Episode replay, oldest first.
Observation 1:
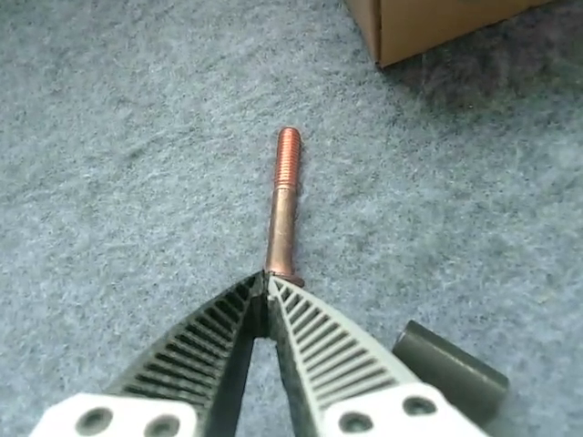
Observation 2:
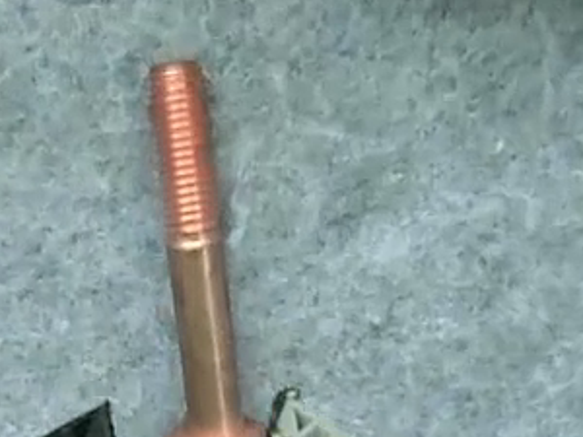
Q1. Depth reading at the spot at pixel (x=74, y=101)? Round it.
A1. I'd say 15 cm.

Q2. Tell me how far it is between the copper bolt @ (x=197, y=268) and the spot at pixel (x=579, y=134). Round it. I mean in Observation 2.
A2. Close to 7 cm.

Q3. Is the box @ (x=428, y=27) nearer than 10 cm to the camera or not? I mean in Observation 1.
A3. no

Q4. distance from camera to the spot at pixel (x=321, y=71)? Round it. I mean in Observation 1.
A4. Its depth is about 19 cm.

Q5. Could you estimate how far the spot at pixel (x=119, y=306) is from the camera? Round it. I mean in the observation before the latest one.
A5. Estimated at 18 cm.

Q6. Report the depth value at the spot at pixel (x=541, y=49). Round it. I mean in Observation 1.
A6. The depth is 17 cm.

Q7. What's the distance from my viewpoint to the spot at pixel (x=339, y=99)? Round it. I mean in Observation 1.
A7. I'd say 18 cm.

